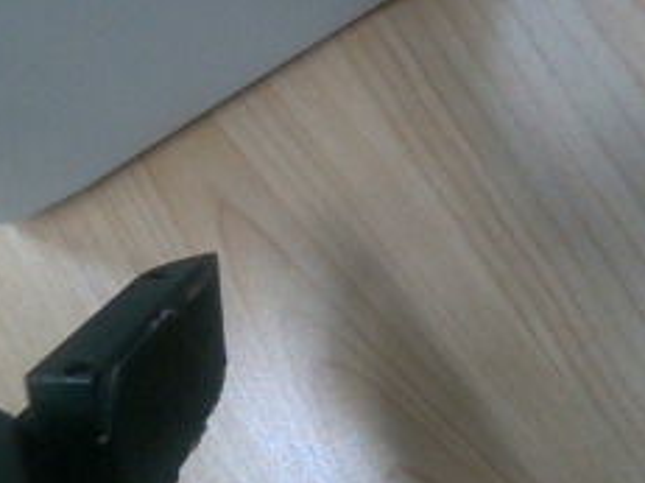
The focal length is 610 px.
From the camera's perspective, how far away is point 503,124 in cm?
14.4

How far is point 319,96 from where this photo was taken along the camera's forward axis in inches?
6.10

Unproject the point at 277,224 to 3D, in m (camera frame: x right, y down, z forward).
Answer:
(-0.010, -0.004, 0.152)

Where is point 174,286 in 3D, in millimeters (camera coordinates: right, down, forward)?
(-20, 6, 88)

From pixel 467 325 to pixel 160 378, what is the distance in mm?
82

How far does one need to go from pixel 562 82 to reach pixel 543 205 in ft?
0.101

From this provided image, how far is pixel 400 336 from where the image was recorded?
5.57 inches

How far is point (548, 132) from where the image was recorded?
0.142 meters

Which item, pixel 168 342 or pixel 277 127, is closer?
pixel 168 342

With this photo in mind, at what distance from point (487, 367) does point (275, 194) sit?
66 millimetres

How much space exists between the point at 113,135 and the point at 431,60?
0.253 ft

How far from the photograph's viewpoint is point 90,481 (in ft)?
0.215

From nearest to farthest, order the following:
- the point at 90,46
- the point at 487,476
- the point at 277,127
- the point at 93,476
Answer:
the point at 93,476 < the point at 90,46 < the point at 487,476 < the point at 277,127

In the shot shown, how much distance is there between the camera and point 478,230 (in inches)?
5.58

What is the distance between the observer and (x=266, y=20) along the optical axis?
0.435 feet

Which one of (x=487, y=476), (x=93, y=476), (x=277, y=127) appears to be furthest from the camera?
(x=277, y=127)

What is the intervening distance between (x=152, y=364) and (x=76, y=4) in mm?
62

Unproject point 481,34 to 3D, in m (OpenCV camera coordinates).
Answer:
(0.040, -0.051, 0.149)

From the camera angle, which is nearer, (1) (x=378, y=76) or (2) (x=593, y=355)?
(2) (x=593, y=355)

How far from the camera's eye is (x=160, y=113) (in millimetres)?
143

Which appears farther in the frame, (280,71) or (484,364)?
(280,71)

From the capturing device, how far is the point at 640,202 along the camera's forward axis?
13.5 cm
